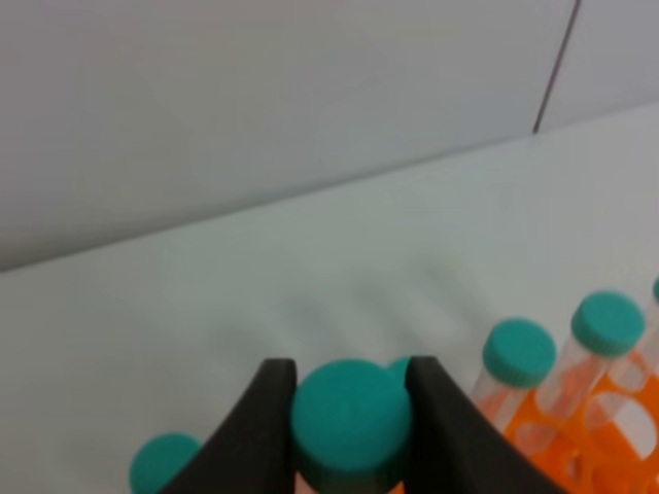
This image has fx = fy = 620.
estimated depth of the spot at (637, 406): 0.312m.
sensor-to-spot at (69, 209) distance: 0.365m.
Distance (the spot at (426, 94), the spot at (292, 146)): 0.097m.
sensor-to-spot at (292, 146) distance: 0.403m.
distance camera to the spot at (323, 199): 0.418m.
depth of the spot at (584, 75): 0.467m.
depth at the spot at (426, 94): 0.418m.
